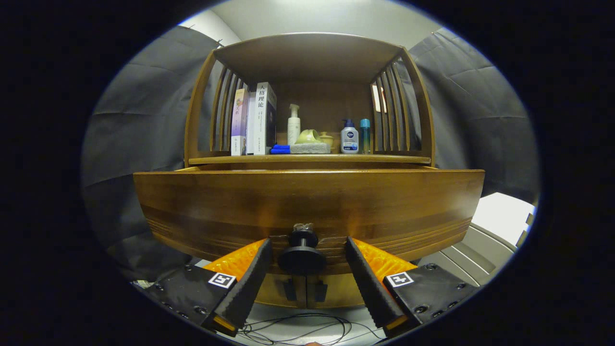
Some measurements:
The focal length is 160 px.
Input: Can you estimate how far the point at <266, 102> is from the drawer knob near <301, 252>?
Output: Approximately 475 mm.
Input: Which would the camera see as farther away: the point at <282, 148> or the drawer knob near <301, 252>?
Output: The point at <282, 148>.
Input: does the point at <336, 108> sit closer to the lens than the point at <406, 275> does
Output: Nope.
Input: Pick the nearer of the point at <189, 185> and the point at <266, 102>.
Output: The point at <189, 185>.
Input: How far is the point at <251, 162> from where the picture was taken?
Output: Approximately 284 mm.
